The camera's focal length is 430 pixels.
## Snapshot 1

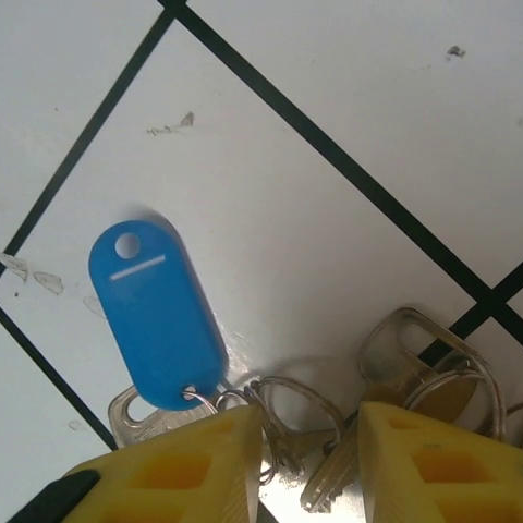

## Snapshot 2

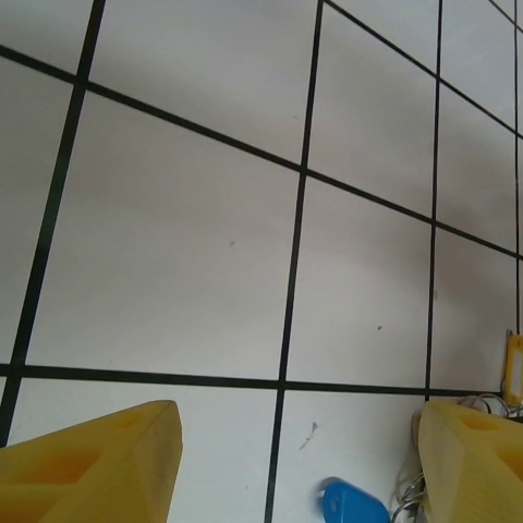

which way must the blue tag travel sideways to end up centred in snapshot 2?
Left
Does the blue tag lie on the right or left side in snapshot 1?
Left
